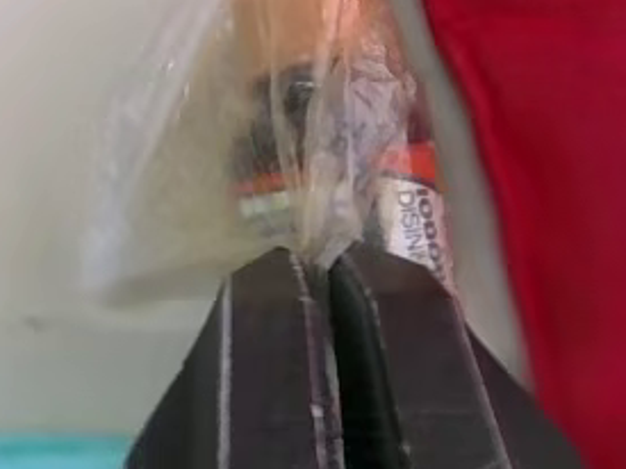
range the surface at <597, 151> to the surface at <201, 5> = 5.8 centimetres
distance from camera to the surface at <597, 151> = 12.7 centimetres
the surface at <55, 313> depth value = 11.0 centimetres
depth reading for the surface at <442, 374> = 7.0 centimetres
